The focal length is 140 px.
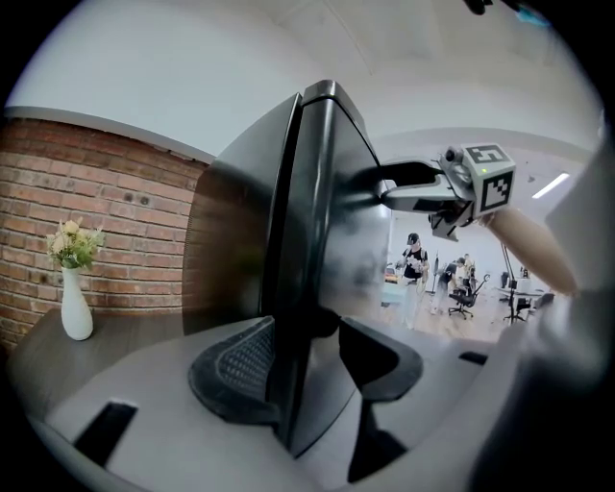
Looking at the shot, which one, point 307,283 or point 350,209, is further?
point 350,209

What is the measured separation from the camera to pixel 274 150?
0.343ft

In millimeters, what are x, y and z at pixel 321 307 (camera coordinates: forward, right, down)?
(90, 9, 40)

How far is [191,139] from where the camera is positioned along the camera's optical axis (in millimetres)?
410

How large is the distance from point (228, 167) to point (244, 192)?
6.2cm

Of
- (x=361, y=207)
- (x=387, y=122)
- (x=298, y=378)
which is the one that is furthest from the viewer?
(x=387, y=122)

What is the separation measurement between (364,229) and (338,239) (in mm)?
39

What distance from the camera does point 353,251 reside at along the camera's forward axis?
0.111m

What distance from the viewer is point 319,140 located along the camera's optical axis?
0.292 feet

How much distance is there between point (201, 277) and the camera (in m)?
0.151

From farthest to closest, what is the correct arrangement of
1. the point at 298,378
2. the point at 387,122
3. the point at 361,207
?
the point at 387,122
the point at 361,207
the point at 298,378

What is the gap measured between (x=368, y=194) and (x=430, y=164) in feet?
0.517

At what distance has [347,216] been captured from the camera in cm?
10.4

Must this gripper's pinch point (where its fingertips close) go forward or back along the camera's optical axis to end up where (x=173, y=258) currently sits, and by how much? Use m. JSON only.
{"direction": "forward", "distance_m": 0.399}

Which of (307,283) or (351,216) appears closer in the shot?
(307,283)

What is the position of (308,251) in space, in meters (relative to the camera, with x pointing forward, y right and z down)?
(0.086, 0.001, 0.004)

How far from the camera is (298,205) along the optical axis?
0.301 ft

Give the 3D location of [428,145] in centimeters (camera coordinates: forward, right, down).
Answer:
(182.3, 213.3, -177.5)

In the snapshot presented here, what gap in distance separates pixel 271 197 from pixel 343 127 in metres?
0.084

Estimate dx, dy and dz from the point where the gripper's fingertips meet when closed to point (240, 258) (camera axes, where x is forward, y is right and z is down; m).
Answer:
(0.001, -0.062, -0.042)

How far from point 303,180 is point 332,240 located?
0.045 meters

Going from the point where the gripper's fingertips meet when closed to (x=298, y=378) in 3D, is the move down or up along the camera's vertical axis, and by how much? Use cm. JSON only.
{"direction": "down", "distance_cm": 4.1}

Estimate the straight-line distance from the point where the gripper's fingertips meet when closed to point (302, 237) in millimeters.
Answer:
63

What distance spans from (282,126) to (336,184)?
7.5 cm

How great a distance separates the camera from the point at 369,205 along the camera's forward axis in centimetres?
12.8

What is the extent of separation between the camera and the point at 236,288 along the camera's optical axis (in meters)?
0.110
